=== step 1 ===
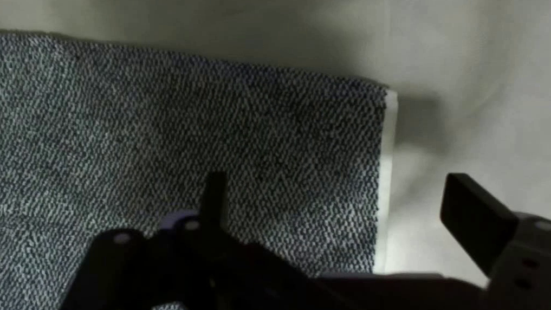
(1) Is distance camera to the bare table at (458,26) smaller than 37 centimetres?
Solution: Yes.
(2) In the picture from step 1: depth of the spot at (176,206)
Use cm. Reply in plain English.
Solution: Close to 23.0 centimetres.
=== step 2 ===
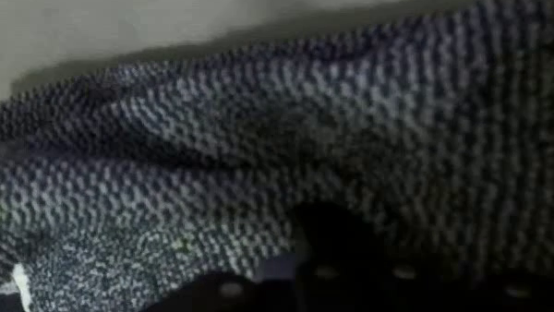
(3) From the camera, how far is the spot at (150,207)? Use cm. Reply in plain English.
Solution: 17.5 centimetres.
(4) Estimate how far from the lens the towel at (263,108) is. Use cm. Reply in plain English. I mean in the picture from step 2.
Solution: Roughly 16.7 centimetres from the viewpoint.
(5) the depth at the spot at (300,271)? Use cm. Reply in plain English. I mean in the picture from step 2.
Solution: It's 13.0 centimetres away.
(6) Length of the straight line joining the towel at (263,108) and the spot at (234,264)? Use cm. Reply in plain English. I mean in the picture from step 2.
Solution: 4.1 centimetres
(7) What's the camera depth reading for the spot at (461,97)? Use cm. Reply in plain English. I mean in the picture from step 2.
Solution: The camera is 14.5 centimetres from the spot at (461,97).
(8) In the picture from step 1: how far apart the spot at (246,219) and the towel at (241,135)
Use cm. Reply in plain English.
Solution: ~4.8 centimetres
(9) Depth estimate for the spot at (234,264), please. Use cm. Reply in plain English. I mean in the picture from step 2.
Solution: Around 17.4 centimetres.
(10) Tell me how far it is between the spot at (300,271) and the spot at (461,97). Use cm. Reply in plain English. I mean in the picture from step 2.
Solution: Somewhere around 5.0 centimetres.
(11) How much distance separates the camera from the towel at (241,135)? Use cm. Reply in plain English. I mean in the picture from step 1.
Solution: Somewhere near 22.4 centimetres.
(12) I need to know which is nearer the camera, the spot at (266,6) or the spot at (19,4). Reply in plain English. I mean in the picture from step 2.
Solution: That's the spot at (266,6).
